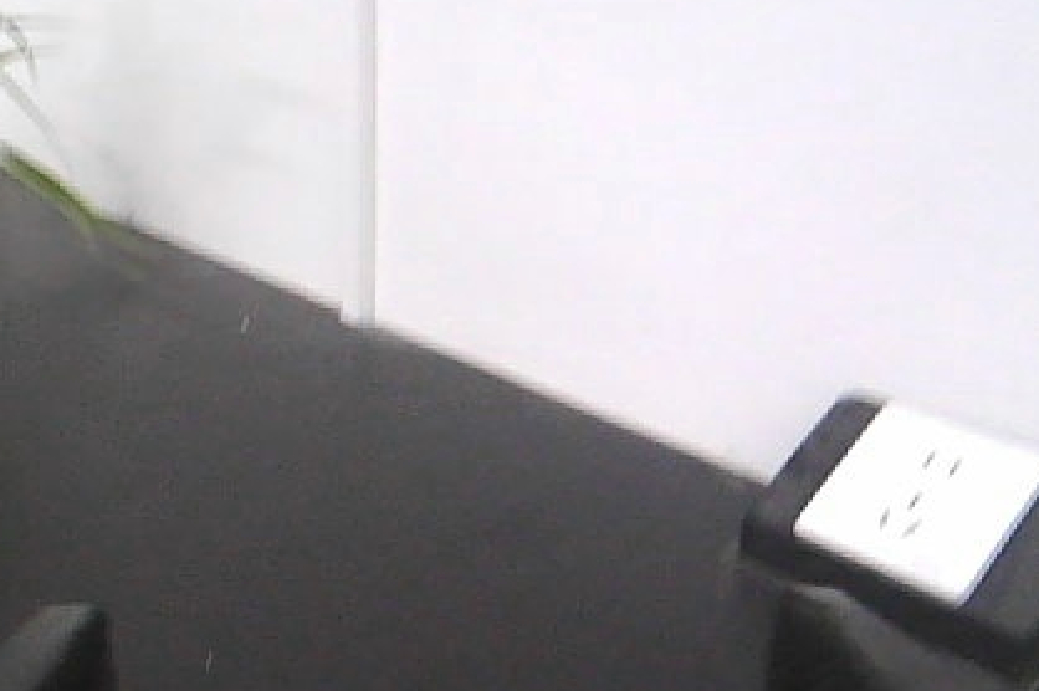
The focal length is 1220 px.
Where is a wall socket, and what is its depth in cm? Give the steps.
Position in the image: (920, 505)
Edges: (841, 460), (1010, 533)
Apparent size = √((1010 - 841)² + (533 - 460)²) = 184 px
Real size ≈ 8.4 cm
Distance = focal length · real size / apparent size = 1220 · 8.4 / 184 = 55.7 cm
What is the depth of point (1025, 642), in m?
0.518
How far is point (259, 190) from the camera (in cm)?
105.5
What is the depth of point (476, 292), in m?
0.875
